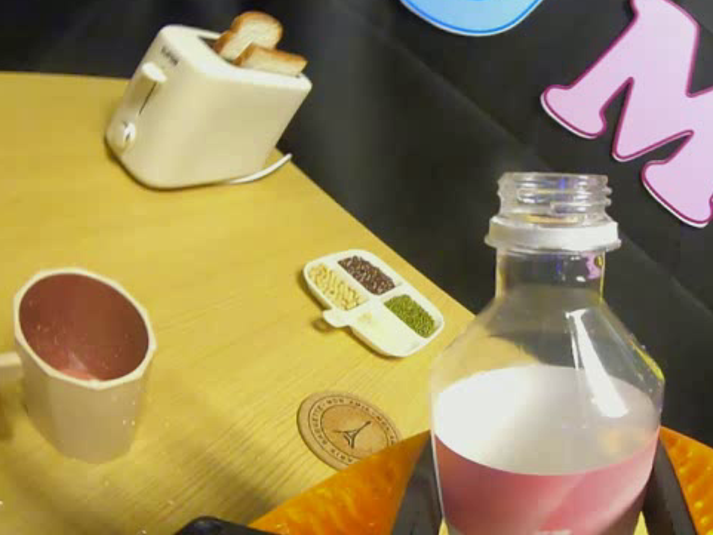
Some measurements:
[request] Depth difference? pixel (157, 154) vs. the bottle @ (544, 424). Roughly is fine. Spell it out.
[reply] forty centimetres
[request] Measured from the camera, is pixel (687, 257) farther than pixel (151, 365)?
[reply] yes
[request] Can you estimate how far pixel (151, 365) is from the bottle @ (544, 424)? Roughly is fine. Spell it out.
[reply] thirty-four centimetres
